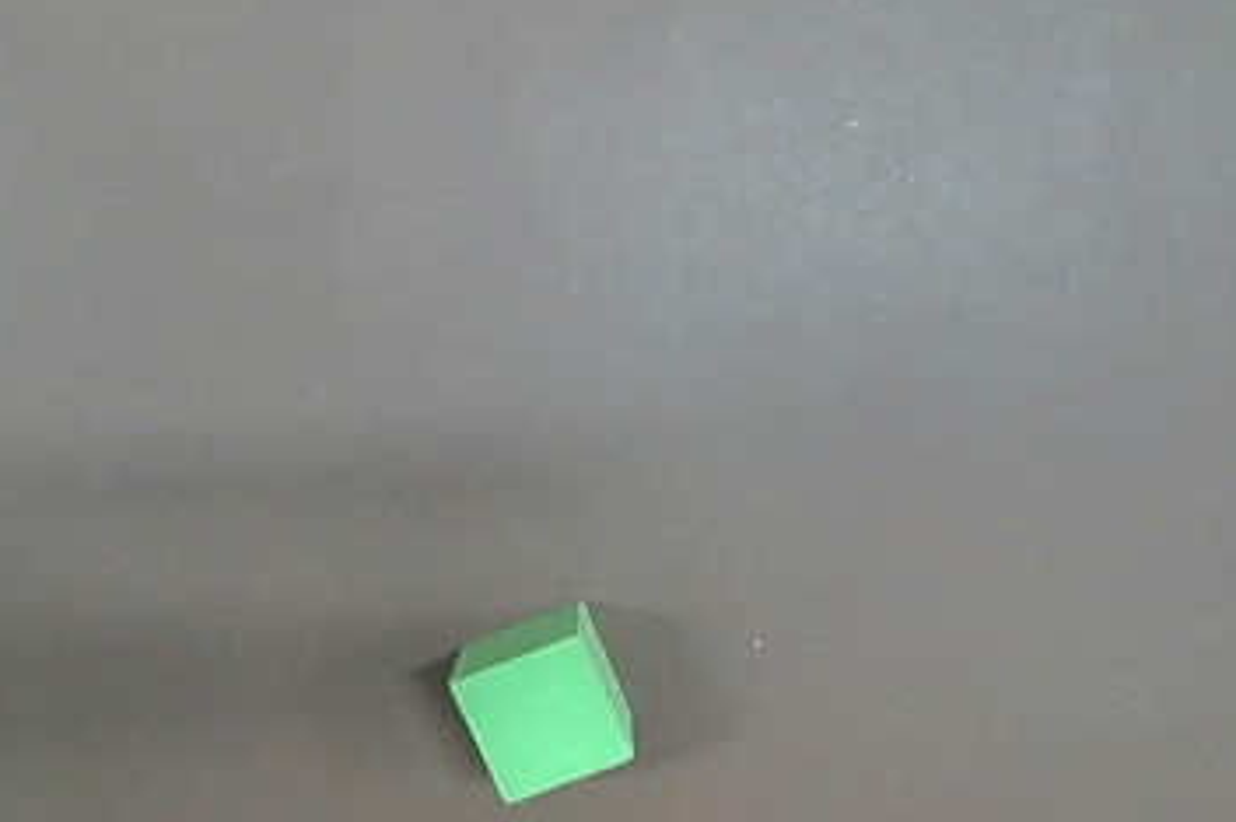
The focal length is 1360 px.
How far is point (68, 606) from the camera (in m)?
0.628
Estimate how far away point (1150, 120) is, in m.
0.611
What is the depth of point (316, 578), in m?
0.627
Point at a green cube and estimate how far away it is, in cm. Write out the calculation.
Position in the image: (540, 694)
Opposite edges: (511, 627), (574, 783)
Size in pixels = √((574 - 511)² + (783 - 627)²) = 168 px
True size ≈ 7.3 cm
Distance = focal length × true size / size in pixels = 1360 × 7.3 / 168 = 59.1 cm
